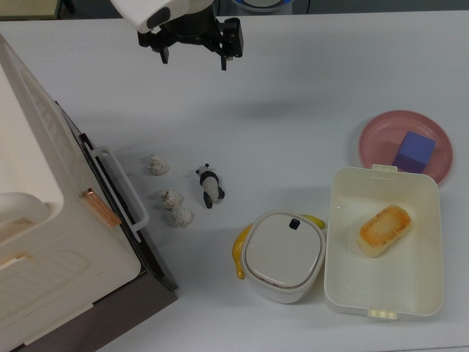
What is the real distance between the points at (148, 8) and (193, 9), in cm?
5.7
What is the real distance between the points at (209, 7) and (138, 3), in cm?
9.9
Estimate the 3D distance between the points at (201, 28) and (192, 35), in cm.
1.6
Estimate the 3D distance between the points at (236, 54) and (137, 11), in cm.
18.8
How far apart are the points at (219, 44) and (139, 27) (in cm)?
16.2
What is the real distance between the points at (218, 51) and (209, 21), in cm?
7.5
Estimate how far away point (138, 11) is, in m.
0.498
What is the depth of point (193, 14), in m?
0.552
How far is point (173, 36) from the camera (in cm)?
61.7
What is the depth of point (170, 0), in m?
0.502
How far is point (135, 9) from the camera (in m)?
0.499
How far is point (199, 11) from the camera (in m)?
0.553
